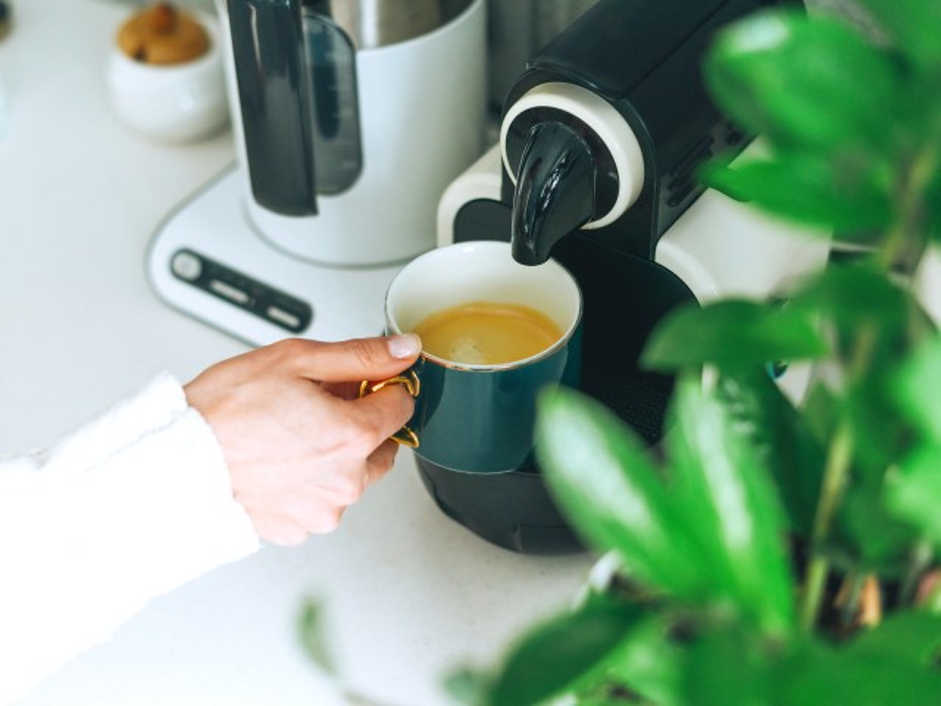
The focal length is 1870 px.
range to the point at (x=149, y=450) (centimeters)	77.5
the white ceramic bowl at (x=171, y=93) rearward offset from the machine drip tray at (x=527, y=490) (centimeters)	27.6
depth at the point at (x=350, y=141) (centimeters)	94.3
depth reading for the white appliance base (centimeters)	100.3
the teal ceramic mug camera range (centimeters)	76.4
